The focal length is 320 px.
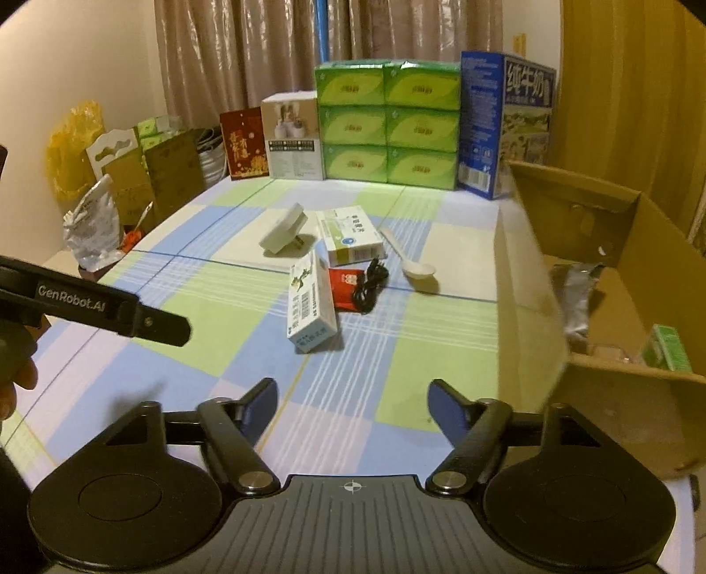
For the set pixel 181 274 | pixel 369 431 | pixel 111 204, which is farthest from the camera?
pixel 111 204

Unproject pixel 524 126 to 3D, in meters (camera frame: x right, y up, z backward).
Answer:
(0.328, 0.337, -0.496)

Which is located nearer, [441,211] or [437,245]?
[437,245]

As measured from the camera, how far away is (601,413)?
0.425 ft

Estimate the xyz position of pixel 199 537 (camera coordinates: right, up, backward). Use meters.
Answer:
(-0.024, -0.037, -0.039)

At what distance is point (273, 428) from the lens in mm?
246

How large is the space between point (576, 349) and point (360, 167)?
0.523m

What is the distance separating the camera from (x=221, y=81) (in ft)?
4.387

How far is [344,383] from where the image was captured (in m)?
0.280

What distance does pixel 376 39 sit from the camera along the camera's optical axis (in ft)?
3.724

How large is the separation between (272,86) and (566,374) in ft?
5.693

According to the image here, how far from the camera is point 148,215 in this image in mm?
1081

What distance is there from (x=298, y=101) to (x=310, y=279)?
0.430 metres

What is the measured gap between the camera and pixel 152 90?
1.439 metres

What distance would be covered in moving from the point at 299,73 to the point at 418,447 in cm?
163.6

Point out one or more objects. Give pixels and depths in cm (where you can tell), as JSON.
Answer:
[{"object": "small green carton", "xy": [666, 353]}, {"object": "white square plug adapter", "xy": [283, 232], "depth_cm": 41.3}, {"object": "open cardboard box", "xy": [627, 287], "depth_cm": 34.3}, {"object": "white spoon", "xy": [413, 263], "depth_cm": 39.2}, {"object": "red sachet", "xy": [344, 287], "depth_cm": 35.7}, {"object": "coiled black cable", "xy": [371, 285]}]

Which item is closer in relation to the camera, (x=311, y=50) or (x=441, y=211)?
(x=441, y=211)

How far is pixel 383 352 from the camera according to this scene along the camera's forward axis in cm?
30.6
